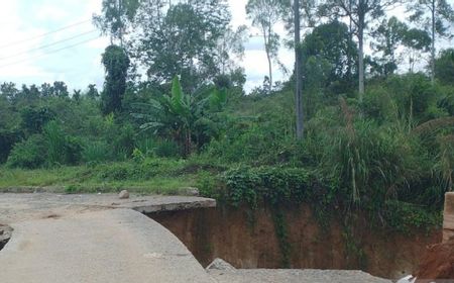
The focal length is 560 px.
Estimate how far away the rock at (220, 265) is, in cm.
725.4
